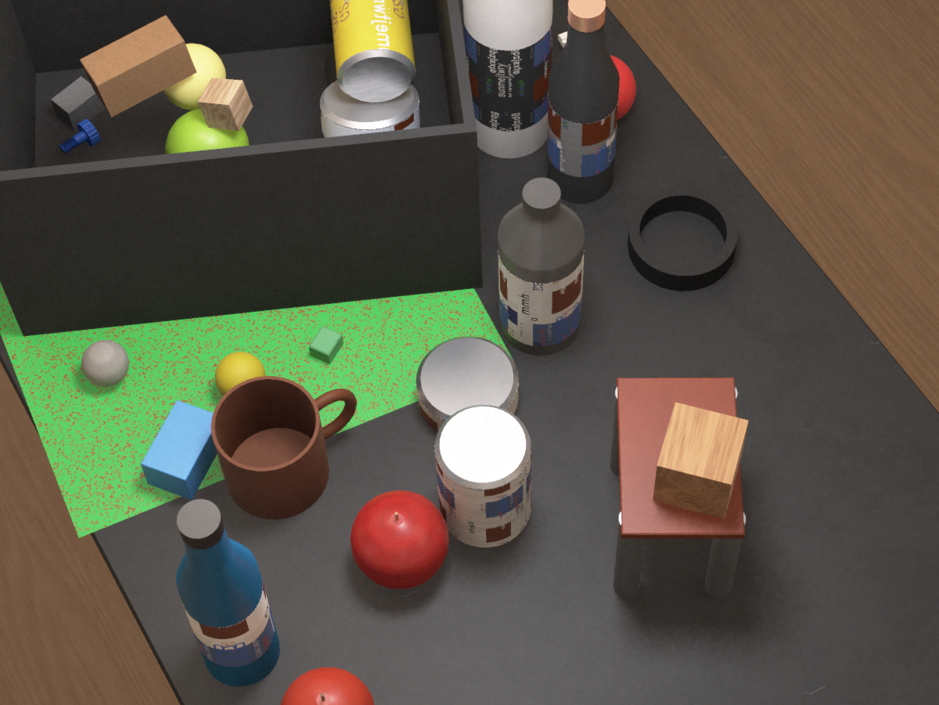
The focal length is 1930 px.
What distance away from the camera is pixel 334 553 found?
1551mm

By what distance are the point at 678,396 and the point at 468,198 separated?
0.795ft

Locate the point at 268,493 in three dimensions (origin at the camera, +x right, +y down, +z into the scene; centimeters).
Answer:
(-15.9, 11.2, 152.8)

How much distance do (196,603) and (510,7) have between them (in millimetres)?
558

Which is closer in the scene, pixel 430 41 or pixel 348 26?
pixel 348 26

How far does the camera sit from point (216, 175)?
4.930 feet

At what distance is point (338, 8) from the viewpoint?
162.8 cm

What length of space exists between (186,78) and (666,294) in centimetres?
45.1

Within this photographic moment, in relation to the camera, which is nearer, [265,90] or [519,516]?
[519,516]

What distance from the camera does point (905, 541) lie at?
5.061 feet

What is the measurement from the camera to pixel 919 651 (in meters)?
1.494

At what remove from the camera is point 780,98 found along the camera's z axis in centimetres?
296.8

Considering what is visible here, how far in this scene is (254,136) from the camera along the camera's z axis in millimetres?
1769

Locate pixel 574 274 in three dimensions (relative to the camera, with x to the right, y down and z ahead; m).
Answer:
(0.085, -0.063, 1.559)

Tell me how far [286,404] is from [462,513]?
0.590 feet

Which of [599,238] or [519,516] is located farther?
[599,238]

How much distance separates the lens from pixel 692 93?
2.977m

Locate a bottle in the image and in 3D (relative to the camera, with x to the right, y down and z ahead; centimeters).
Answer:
(583, 108), at (9.5, -20.4, 160.8)
